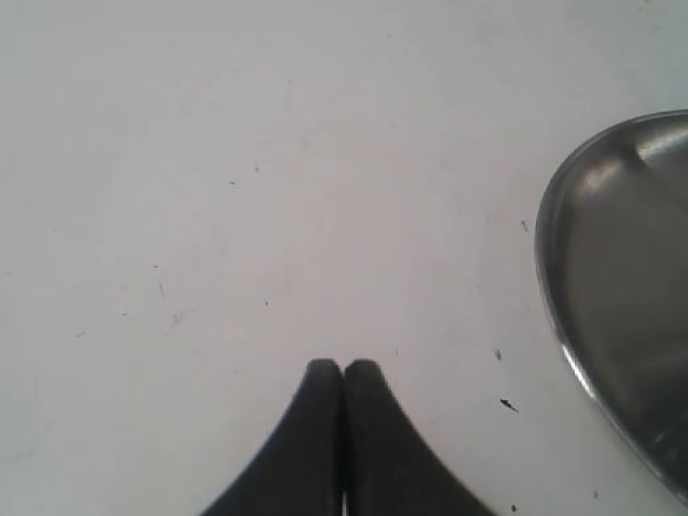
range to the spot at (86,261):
10.4 in
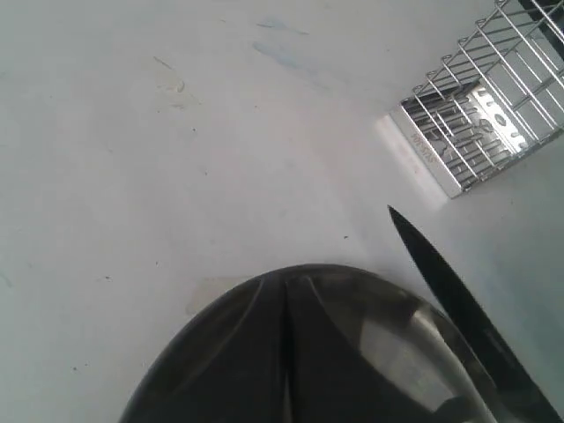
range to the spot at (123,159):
10.7 in
